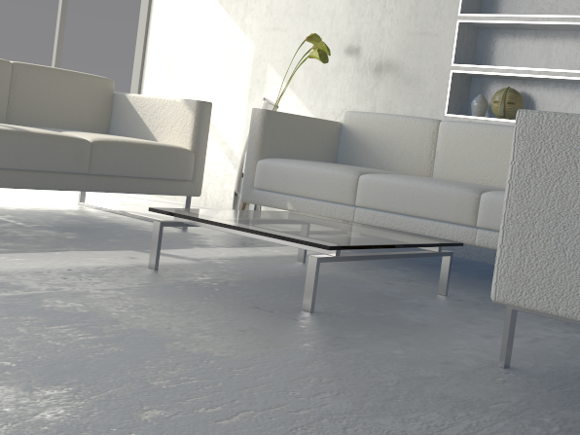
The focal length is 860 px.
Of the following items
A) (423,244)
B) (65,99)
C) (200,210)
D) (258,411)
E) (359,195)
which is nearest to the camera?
(258,411)

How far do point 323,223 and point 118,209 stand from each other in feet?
5.83

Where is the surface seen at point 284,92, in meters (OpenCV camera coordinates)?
(-0.03, -0.72, 4.94)

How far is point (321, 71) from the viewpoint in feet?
15.7

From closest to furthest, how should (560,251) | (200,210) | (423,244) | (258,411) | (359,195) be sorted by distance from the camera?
1. (258,411)
2. (560,251)
3. (423,244)
4. (200,210)
5. (359,195)

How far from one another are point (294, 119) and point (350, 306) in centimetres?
173

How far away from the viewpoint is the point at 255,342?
1957 mm

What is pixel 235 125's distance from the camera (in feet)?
17.0

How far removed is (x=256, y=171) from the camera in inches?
156

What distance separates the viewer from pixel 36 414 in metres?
1.33

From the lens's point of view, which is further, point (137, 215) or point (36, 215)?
point (137, 215)

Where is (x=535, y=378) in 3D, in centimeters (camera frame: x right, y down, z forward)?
(55, 36, 193)

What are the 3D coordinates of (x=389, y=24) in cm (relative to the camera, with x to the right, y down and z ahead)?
(53, -102, 449)

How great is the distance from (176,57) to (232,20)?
51 centimetres

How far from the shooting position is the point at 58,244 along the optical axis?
3.04 m

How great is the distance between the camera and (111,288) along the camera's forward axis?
2.38 meters

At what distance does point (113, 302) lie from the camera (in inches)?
86.7

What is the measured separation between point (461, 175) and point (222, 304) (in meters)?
1.93

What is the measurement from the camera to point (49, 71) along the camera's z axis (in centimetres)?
399

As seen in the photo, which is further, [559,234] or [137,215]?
[137,215]

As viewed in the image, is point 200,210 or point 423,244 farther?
point 200,210

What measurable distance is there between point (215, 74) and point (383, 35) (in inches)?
48.5

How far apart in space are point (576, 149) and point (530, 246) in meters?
0.23
